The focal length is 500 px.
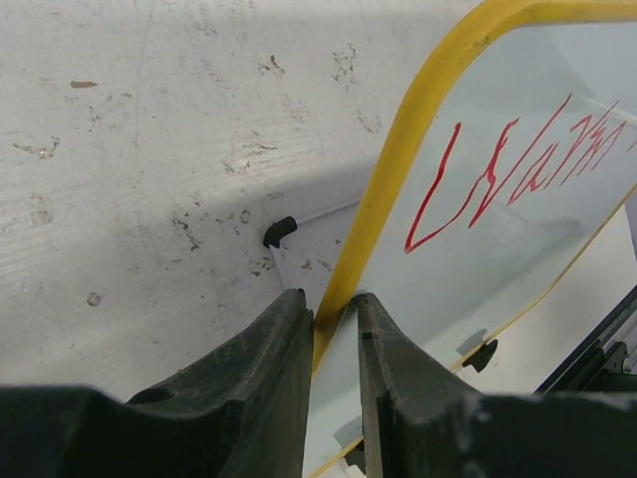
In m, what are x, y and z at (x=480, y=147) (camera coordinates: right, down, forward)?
(0.045, -0.025, 0.135)

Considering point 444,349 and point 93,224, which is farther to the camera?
point 444,349

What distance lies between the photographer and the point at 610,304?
2.165 ft

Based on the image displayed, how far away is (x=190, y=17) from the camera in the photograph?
0.996 feet

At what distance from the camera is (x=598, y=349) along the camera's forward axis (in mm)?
611

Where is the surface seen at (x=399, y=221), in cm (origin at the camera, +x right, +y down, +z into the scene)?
(2.2, -0.5, 13.3)

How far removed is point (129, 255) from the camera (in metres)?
0.268

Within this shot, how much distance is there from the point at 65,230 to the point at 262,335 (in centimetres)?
18.4

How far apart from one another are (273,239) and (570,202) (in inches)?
6.86

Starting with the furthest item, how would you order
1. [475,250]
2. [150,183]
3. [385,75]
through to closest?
[385,75]
[150,183]
[475,250]

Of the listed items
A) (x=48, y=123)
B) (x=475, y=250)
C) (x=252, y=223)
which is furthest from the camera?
(x=252, y=223)

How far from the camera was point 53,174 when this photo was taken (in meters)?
0.249

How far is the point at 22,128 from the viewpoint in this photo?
243 millimetres

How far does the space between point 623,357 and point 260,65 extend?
62.4cm

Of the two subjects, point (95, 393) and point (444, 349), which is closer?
point (95, 393)

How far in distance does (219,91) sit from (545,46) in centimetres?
22.8

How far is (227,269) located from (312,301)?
6.7cm

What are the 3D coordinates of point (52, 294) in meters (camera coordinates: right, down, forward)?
(-0.125, 0.026, 0.244)

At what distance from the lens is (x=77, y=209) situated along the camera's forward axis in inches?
10.00

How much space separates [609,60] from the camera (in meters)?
0.151

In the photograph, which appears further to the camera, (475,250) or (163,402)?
(475,250)

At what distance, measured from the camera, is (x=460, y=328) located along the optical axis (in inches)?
11.08

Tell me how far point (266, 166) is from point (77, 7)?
13.1cm
